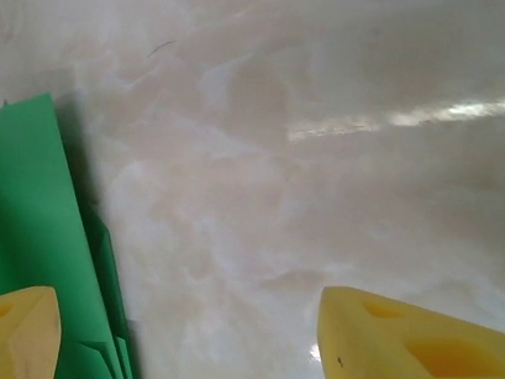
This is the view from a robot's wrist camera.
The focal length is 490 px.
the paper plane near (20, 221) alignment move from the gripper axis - 0.07 m left / 0.05 m down.
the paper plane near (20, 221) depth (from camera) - 0.20 m.
